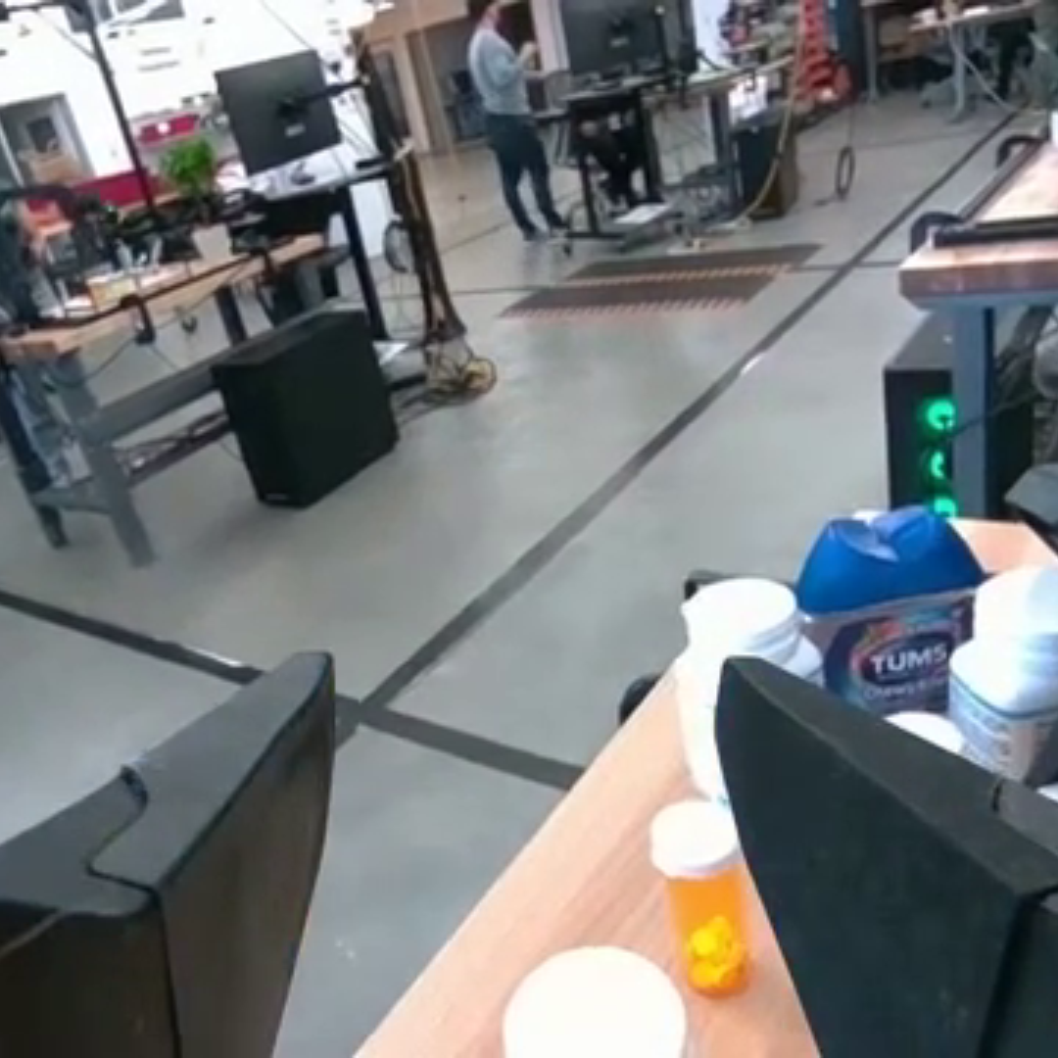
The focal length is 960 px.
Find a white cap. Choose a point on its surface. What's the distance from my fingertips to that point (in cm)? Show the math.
Where the fingertips would meet: pixel (547, 703), depth ≈ 11.0 cm
White cap: pixel (592, 1003), depth ≈ 23.7 cm
Forward = object depth - fingertip depth = 23.7 - 11.0 = 12.7 cm
Right of the fingertips ≈ 2.3 cm
Down from the fingertips ≈ 9.8 cm
Distance = sqrt(forward^2 + right^2 + down^2) = sqrt(12.7^2 + 2.3^2 + 9.8^2) = 16.2 cm
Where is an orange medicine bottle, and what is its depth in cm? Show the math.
Position in the image: (692, 833)
Edges: (685, 804), (729, 993)
Apparent size = sqrt((729 - 685)^2 + (993 - 804)^2) = 194 px
Physical size ≈ 6.3 cm
Depth = focal length * physical size / apparent size = 960 * 6.3 / 194 = 31.2 cm
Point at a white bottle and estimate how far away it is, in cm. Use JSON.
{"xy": [1018, 662], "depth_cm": 31.3}
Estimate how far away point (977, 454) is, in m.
1.620
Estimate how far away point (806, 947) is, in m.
0.086
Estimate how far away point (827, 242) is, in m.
4.969
